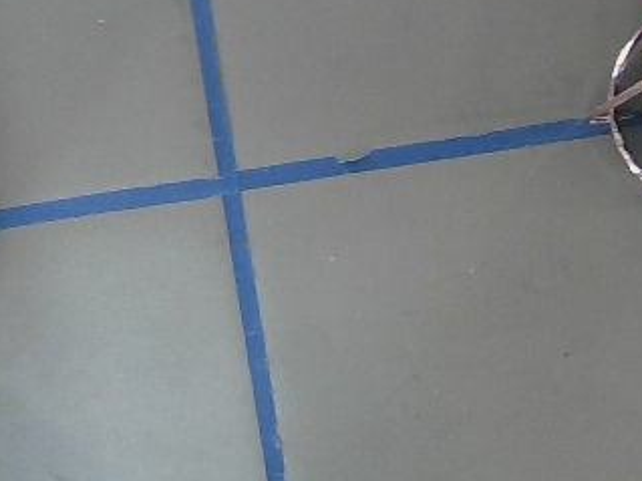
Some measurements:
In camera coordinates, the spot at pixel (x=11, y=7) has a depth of 47.1 cm.
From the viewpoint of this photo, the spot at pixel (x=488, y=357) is 45.8 cm away.
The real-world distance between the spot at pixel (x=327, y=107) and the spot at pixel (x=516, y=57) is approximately 9.5 cm.
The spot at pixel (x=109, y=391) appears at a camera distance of 47.5 cm.
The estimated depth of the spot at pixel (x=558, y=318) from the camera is 45.5 cm.
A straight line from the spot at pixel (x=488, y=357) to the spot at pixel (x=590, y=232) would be 7.9 cm long.
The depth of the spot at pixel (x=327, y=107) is 46.0 cm.
